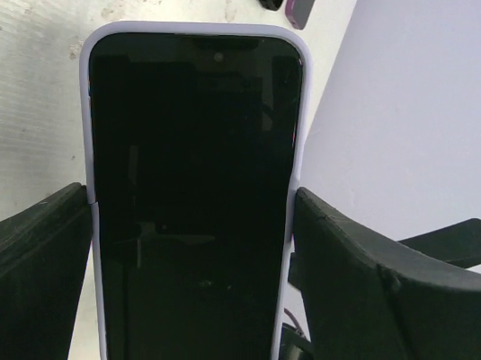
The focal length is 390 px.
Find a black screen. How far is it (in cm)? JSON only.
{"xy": [193, 153], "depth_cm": 13.0}
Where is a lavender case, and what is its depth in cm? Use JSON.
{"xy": [86, 109], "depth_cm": 12.5}
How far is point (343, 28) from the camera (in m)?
0.726
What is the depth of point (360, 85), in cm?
78.4
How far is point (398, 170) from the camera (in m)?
0.747
